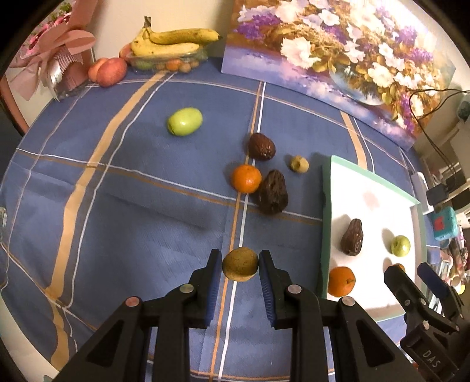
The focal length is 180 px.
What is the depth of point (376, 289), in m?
0.196
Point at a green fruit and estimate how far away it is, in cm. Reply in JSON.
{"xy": [186, 120], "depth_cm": 21.4}
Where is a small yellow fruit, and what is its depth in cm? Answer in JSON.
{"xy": [240, 263], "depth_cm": 10.9}
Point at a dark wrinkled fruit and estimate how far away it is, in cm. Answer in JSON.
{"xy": [273, 195], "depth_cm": 19.1}
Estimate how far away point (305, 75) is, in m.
0.294
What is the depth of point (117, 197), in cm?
18.9
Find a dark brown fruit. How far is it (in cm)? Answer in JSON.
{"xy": [261, 149], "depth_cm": 21.8}
